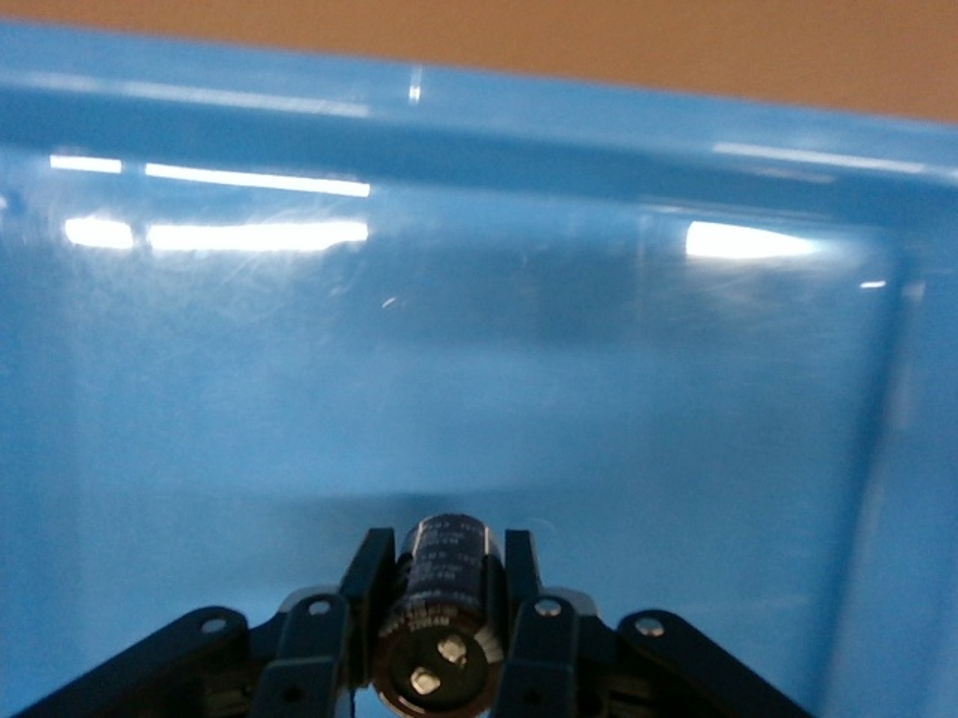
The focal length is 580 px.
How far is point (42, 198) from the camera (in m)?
0.159
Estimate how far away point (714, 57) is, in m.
0.166
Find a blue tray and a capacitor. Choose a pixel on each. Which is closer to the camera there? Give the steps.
Blue tray: at (494, 361), depth: about 17.8 cm
Capacitor: at (437, 606), depth: about 12.1 cm
Comparison: 12.1 < 17.8
Closer: capacitor
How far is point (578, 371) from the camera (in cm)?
18.0
